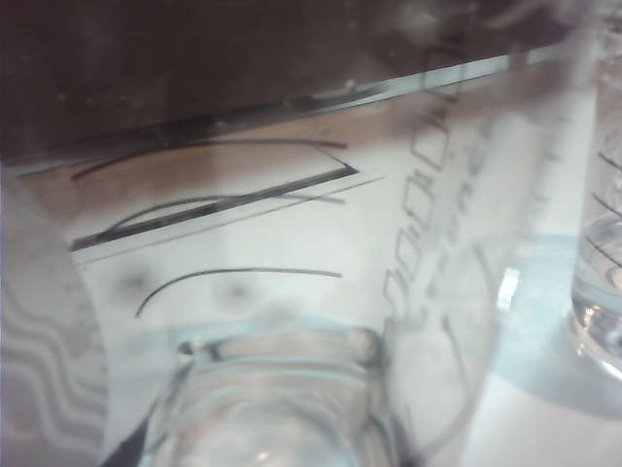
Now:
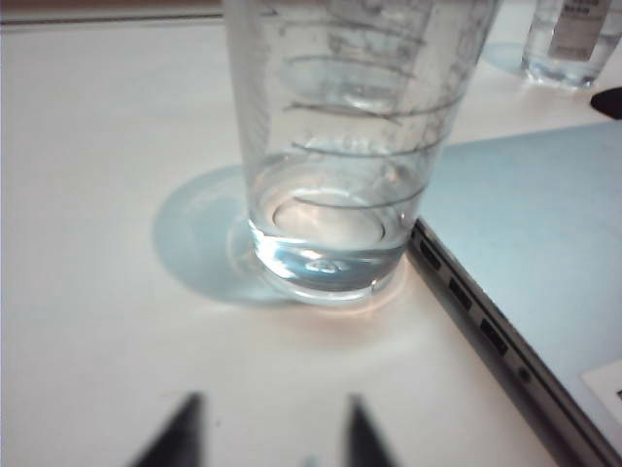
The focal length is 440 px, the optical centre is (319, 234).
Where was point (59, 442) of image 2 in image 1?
out of view
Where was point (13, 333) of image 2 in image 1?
out of view
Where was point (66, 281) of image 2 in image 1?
out of view
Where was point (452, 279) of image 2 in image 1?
out of view
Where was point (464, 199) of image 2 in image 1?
out of view
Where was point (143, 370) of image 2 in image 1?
out of view
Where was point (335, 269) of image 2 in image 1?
out of view
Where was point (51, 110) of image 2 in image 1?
out of view
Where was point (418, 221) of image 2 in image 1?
out of view
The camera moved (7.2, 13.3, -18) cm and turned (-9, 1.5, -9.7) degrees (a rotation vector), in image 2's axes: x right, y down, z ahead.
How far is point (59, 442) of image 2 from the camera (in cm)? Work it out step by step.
In image 1: out of view, so can't triangulate
Depth ≈ 13.1 cm
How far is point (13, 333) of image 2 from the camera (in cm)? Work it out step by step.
In image 1: out of view, so can't triangulate
Depth ≈ 15.7 cm
